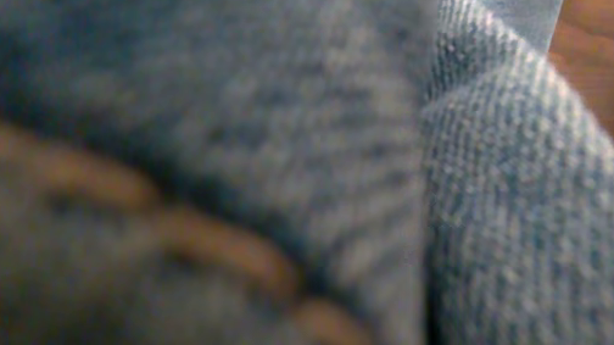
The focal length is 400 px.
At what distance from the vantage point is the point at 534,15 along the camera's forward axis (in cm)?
24.5

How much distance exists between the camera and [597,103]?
30.8 cm

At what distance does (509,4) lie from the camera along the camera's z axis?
0.236m

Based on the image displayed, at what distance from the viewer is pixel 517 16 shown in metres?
0.240

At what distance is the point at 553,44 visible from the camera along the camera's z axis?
0.267 metres

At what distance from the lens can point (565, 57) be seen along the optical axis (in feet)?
0.905

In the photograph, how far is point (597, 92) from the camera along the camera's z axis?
0.303 meters

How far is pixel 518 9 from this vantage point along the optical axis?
23.9 cm
